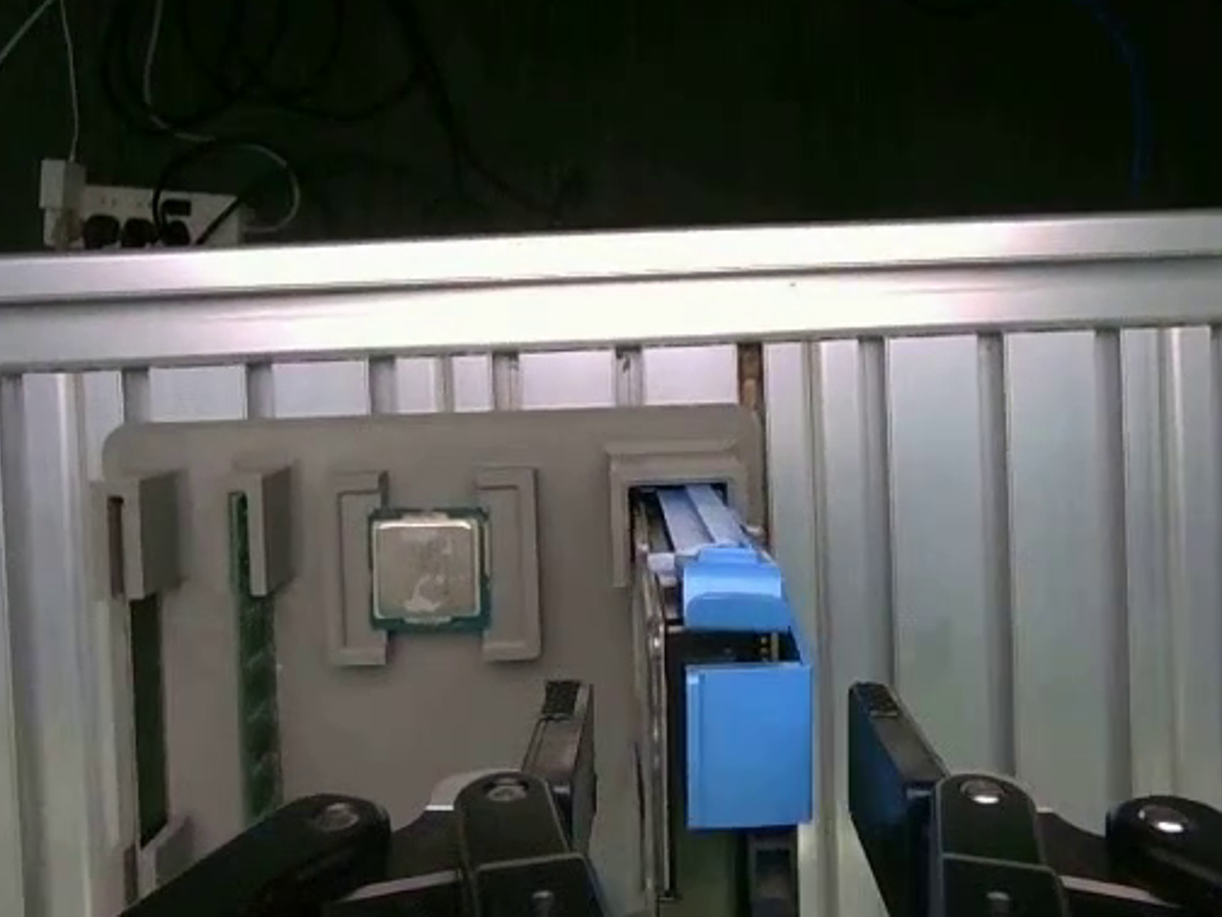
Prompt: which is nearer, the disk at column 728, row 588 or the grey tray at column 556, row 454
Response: disk

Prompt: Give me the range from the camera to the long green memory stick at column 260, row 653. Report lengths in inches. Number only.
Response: 11.3

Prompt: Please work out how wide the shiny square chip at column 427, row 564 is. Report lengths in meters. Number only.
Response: 0.036

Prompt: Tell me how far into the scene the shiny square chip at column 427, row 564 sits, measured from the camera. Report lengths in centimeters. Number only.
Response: 29.0

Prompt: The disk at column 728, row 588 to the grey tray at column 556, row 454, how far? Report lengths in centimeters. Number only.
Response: 15.1

